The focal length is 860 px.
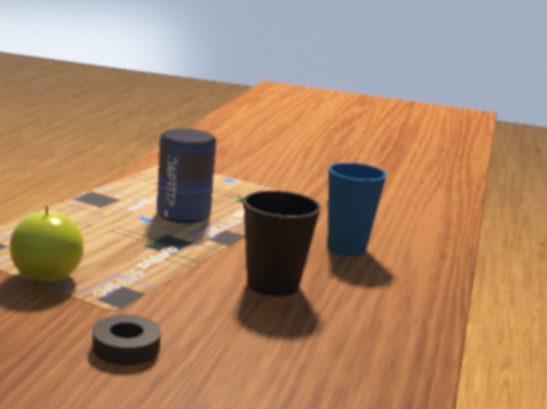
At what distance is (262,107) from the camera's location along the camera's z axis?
177.7cm

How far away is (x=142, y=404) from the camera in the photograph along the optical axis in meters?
0.711

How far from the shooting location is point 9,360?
75.2 cm

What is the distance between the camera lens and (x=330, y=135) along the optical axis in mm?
1609

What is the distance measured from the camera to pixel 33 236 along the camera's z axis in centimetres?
86.9

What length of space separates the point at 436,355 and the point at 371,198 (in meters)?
0.248

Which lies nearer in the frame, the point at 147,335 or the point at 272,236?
the point at 147,335

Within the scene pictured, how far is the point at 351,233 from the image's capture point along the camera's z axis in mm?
1051

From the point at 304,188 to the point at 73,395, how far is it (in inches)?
25.81

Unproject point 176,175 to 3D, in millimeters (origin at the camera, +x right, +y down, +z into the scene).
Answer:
(-123, -37, 1087)

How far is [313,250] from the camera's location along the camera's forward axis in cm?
107.0

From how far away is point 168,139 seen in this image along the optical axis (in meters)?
1.083

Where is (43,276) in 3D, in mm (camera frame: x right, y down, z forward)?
(-241, 75, 880)

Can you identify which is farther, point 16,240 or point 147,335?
point 16,240

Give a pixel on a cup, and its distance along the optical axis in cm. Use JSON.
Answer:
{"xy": [277, 239], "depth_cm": 90.3}

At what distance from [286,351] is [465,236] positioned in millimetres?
436

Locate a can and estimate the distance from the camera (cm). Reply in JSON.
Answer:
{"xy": [185, 175], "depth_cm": 108.6}

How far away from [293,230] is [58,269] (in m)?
0.249
